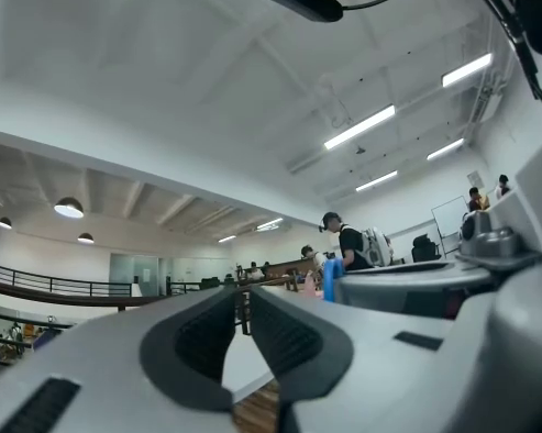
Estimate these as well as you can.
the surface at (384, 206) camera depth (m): 5.38
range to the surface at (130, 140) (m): 1.23
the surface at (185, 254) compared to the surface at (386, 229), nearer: surface at (386, 229)
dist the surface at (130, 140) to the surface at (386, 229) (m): 6.85
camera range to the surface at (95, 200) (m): 3.51
